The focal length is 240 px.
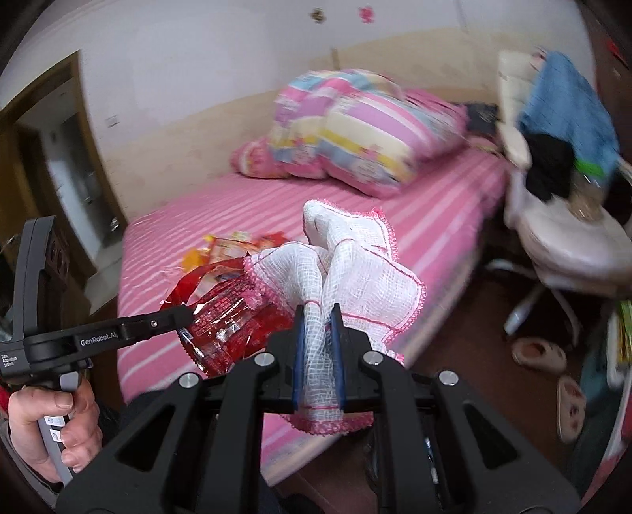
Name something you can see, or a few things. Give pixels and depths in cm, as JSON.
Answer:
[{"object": "cloth", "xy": [356, 273], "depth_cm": 13.2}]

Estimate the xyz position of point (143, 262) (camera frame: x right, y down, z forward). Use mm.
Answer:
(-620, 31, 712)

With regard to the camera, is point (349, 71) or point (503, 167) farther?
point (503, 167)

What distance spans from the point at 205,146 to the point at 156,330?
1.92 m

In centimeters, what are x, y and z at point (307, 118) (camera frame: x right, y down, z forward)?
(-3.2, -46.2, 74.4)

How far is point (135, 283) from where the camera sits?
0.60m

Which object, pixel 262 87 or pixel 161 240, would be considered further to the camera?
pixel 262 87

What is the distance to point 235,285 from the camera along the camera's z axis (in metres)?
0.20

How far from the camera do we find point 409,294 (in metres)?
0.14

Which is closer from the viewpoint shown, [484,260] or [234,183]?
[484,260]

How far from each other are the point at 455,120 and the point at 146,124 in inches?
77.98

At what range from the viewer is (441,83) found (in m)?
1.21

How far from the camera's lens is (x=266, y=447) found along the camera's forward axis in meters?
0.31

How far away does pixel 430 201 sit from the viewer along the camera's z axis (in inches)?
24.85

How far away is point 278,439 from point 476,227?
782mm

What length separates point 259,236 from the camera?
26.28 inches

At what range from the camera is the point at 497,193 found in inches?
28.79

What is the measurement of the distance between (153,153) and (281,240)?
156.3cm
